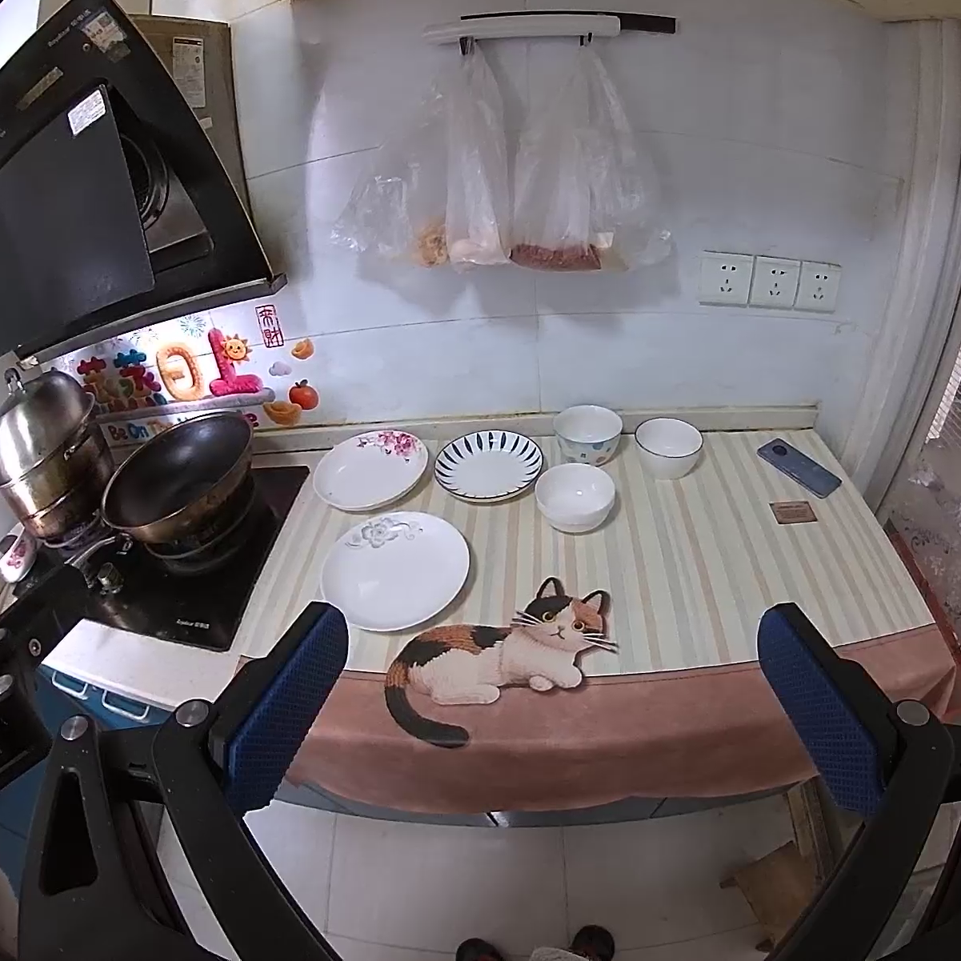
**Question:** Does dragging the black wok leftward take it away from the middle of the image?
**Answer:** yes

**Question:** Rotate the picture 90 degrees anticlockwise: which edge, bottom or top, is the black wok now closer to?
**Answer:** bottom

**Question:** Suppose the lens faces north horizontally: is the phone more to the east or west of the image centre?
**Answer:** east

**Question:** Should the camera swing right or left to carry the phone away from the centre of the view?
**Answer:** left

